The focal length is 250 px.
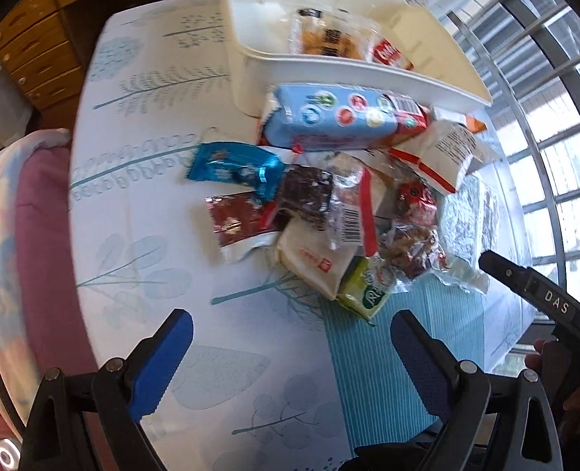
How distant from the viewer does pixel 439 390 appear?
0.199ft

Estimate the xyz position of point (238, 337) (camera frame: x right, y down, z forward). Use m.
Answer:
(-0.044, 0.086, 0.200)

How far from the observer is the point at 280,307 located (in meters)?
0.213

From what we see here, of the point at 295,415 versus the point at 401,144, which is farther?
the point at 401,144

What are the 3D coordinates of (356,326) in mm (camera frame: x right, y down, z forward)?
(63, 86, 225)

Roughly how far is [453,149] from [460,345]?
9.46 inches

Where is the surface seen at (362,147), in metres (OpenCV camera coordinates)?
(0.077, -0.094, 0.251)

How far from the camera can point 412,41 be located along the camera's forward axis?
1.086 ft

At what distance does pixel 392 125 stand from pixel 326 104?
70mm

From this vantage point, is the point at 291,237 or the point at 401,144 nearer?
the point at 291,237

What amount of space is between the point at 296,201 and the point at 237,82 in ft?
0.415

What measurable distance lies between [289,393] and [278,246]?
0.444 feet

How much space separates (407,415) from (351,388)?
9.9 centimetres

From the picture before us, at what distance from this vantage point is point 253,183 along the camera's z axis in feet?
0.701

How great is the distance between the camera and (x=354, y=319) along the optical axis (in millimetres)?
226

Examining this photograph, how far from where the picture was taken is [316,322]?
0.217 m

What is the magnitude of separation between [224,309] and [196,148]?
0.151 m

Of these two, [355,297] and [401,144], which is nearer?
[355,297]

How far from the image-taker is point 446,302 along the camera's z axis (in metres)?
0.257

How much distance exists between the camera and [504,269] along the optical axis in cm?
18.0

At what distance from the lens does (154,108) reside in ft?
0.716
